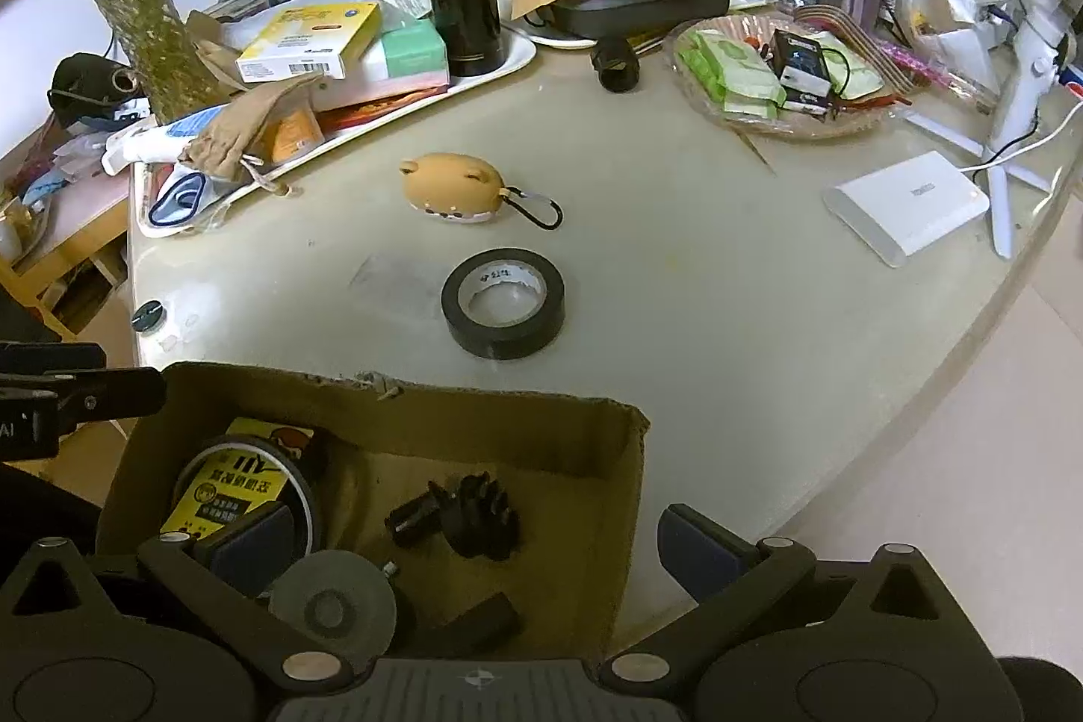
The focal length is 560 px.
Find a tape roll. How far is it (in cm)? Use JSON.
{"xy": [512, 337], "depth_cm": 30.7}
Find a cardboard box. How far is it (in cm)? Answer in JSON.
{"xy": [326, 38], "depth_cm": 41.9}
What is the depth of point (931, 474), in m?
0.239
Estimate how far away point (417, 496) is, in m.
0.275
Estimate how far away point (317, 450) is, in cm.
27.8
